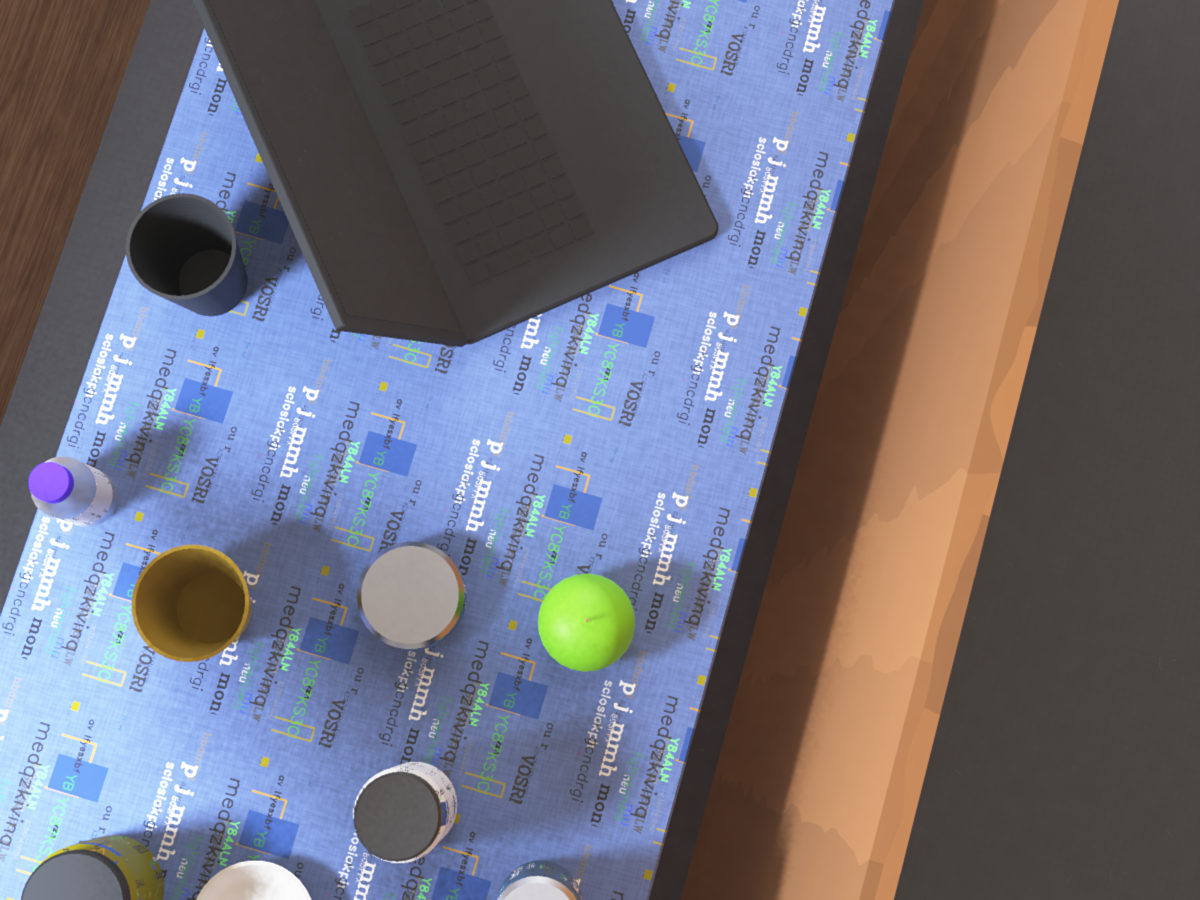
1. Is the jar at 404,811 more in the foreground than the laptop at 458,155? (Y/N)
Y.
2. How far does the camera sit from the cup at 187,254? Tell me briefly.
1.32 meters from the camera.
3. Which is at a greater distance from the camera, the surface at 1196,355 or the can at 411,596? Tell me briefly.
It's the surface at 1196,355.
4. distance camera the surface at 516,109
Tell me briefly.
It's 1.34 meters away.
